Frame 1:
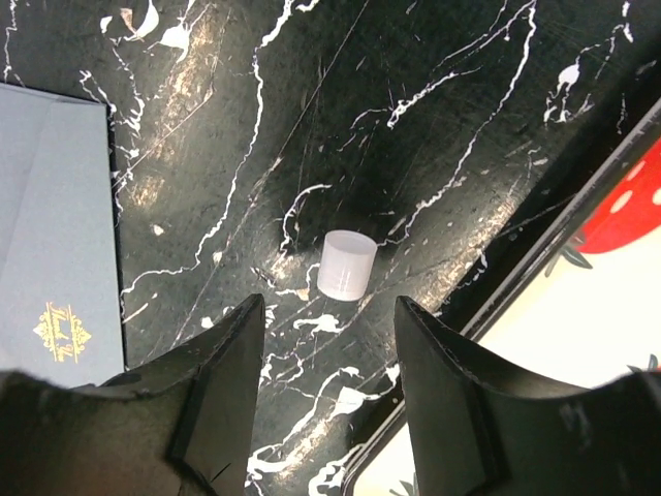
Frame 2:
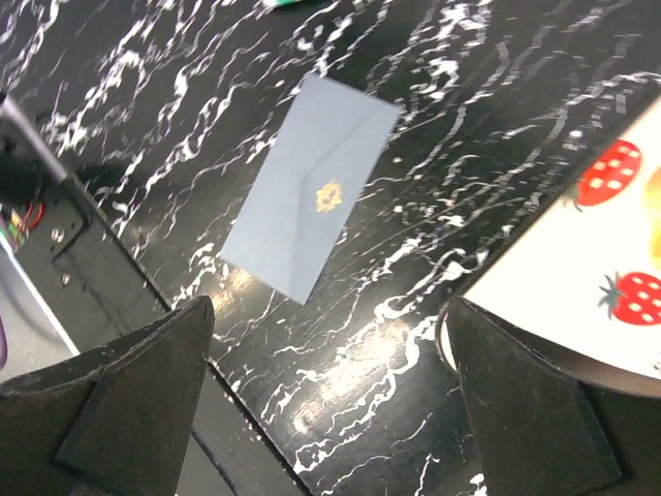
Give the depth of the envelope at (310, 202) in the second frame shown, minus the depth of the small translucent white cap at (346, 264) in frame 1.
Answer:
26.7 cm
